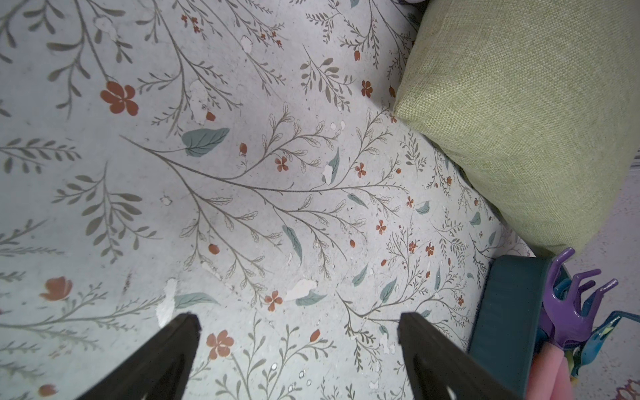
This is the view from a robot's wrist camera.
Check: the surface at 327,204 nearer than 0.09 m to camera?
nope
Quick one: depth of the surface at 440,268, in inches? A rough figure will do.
11 in
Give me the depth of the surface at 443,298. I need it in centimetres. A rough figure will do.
29 cm
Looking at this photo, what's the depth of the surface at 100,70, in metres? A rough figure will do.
0.13 m
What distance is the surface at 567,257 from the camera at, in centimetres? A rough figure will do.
30 cm
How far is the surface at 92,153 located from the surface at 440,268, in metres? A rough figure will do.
0.35 m
